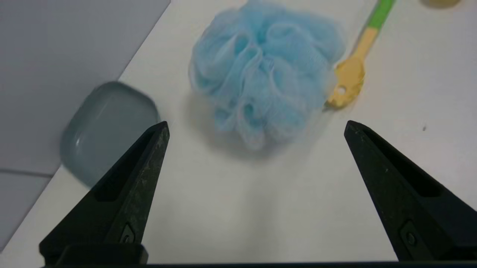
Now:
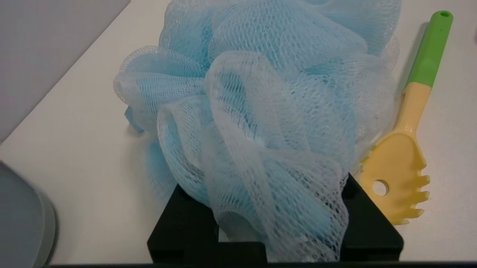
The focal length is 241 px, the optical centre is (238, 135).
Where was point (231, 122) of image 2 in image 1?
[254, 44]
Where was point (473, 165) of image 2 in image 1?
[398, 75]
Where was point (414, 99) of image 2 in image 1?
[367, 37]
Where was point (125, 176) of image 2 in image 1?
[192, 95]
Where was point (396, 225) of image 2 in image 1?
[348, 110]
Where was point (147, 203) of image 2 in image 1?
[207, 108]
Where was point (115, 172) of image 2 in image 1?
[186, 93]
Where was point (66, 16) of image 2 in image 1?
out of view
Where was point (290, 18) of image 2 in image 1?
out of view
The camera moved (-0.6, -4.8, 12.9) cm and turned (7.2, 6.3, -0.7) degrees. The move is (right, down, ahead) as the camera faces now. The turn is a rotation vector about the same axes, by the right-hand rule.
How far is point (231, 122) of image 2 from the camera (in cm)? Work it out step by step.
Same point in image 1: (254, 44)
Lens distortion: small
Corrected for the turn = (254, 44) rotated by (-7.2, -6.3, 0.7) degrees = (228, 77)
Disparity in y = 77 - 122 = -45 px
Pixels from centre = 77 - 135 = -58 px
Depth = (focal length * move down - pixels from centre * move ahead) / disparity = (241 * (-4.8) - (-58) * 12.9) / (-45) = (-1156.8 - (-748.2)) / (-45) = -408.6 / (-45) = 9.1 cm
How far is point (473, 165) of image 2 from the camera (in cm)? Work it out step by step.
Same point in image 1: (398, 75)
Lens distortion: small
Corrected for the turn = (398, 75) rotated by (-7.2, -6.3, 0.7) degrees = (360, 111)
Disparity in x = 360 - 473 = -113 px
Pixels from centre = 360 - 238 = 122 px
Depth = (focal length * move right - pixels from centre * move ahead) / disparity = (241 * (-0.6) - 122 * 12.9) / (-113) = (-144.6 - 1573.8) / (-113) = -1718.4 / (-113) = 15.2 cm
